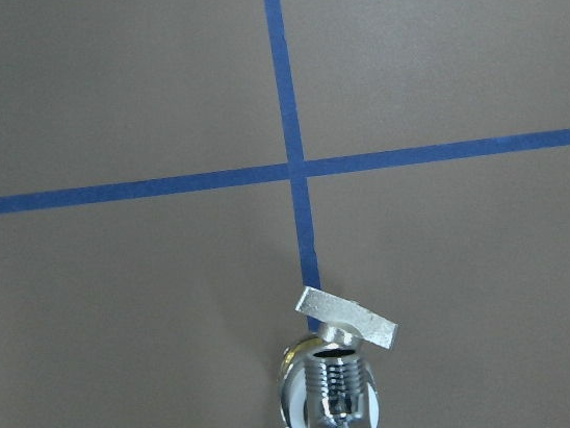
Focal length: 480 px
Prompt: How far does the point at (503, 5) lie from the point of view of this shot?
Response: approx. 29.6cm

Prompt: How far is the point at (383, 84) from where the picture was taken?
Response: approx. 29.1cm

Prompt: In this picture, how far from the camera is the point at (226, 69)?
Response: approx. 29.3cm

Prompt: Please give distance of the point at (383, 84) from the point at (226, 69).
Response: approx. 9.7cm

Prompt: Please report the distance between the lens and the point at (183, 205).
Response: approx. 28.3cm

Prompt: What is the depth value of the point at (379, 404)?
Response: approx. 27.0cm

